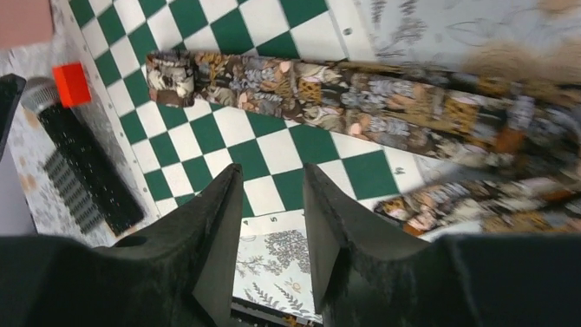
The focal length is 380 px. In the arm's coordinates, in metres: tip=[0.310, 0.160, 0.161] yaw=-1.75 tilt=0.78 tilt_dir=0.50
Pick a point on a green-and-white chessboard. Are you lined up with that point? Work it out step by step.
Green-and-white chessboard: at (146, 3)
Going straight down, the gripper lands at: (379, 100)
Offset right in the image ≈ -0.240 m
Offset up in the image ≈ 0.069 m
Image right, in the arm's axes = (cos(yaw), sin(yaw)) = (cos(-1.75), sin(-1.75)) = (-0.178, -0.984)
Image up, in the arm's axes = (-sin(yaw), cos(yaw)) = (0.984, -0.178)
Move = offset right × image right + offset up × image up = -0.240 × (-0.178, -0.984) + 0.069 × (0.984, -0.178) = (0.111, 0.224) m
Goal = tip + move = (0.310, 0.160) + (0.111, 0.224) = (0.421, 0.384) m
Distance to move = √(0.111² + 0.224²) = 0.250 m
Lined up (within 0.02 m)? 0.250 ≥ 0.02, so no
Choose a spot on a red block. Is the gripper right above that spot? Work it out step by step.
Red block: at (69, 77)
Going straight down, the gripper lands at: (379, 100)
Offset right in the image ≈ -0.375 m
Offset up in the image ≈ -0.014 m, after correcting for the viewing angle (in raw pixels, the point is above the landing spot)
Image right, in the arm's axes = (cos(yaw), sin(yaw)) = (cos(-1.75), sin(-1.75)) = (-0.178, -0.984)
Image up, in the arm's axes = (-sin(yaw), cos(yaw)) = (0.984, -0.178)
Move = offset right × image right + offset up × image up = -0.375 × (-0.178, -0.984) + (-0.014) × (0.984, -0.178) = (0.053, 0.371) m
Goal = tip + move = (0.310, 0.160) + (0.053, 0.371) = (0.363, 0.531) m
Distance to move = √(0.053² + 0.371²) = 0.375 m
Lined up (within 0.02 m)? 0.375 ≥ 0.02, so no
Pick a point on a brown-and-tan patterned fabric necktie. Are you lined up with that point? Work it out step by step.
Brown-and-tan patterned fabric necktie: at (545, 133)
Going straight down, the gripper lands at: (379, 100)
Offset right in the image ≈ 0.097 m
Offset up in the image ≈ -0.009 m
Image right, in the arm's axes = (cos(yaw), sin(yaw)) = (cos(-1.75), sin(-1.75)) = (-0.178, -0.984)
Image up, in the arm's axes = (-sin(yaw), cos(yaw)) = (0.984, -0.178)
Move = offset right × image right + offset up × image up = 0.097 × (-0.178, -0.984) + (-0.009) × (0.984, -0.178) = (-0.026, -0.094) m
Goal = tip + move = (0.310, 0.160) + (-0.026, -0.094) = (0.284, 0.066) m
Distance to move = √((-0.026)² + (-0.094)²) = 0.098 m
Lined up (within 0.02 m)? 0.098 ≥ 0.02, so no
